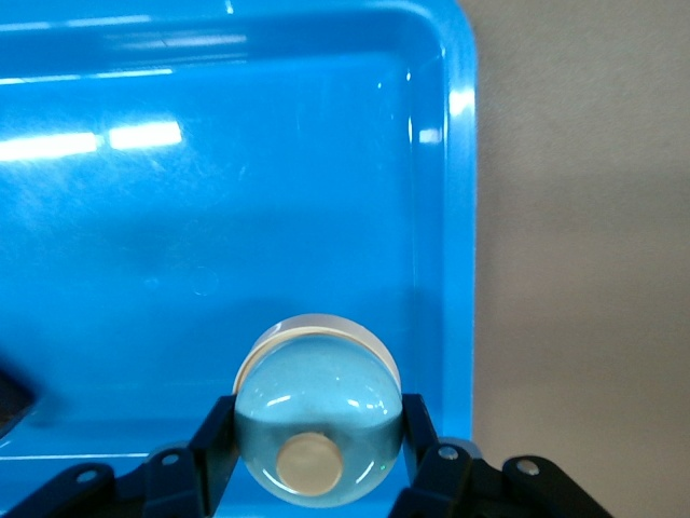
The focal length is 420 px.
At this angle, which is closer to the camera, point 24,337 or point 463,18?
point 463,18

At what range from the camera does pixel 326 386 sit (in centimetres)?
12.8

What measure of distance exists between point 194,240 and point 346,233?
80 millimetres

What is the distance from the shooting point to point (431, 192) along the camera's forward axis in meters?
0.192

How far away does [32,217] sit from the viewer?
8.70 inches

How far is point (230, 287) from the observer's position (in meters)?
0.224

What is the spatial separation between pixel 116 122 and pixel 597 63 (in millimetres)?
238

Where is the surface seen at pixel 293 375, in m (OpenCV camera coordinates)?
(-0.017, 0.036, 0.130)

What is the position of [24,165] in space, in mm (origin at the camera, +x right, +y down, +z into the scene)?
(-168, -49, 215)

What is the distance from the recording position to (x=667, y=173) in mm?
208

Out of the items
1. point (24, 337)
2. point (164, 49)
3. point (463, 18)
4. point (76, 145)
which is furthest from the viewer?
point (24, 337)

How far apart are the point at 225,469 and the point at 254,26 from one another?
0.173 meters

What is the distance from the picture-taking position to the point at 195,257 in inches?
8.72

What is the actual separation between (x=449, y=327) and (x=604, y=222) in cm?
10.1

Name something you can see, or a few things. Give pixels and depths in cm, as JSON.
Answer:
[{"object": "pale-blue bell", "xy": [319, 426], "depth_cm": 12.5}]

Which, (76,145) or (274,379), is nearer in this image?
(274,379)

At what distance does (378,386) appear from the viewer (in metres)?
0.134

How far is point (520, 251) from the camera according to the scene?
0.218 meters
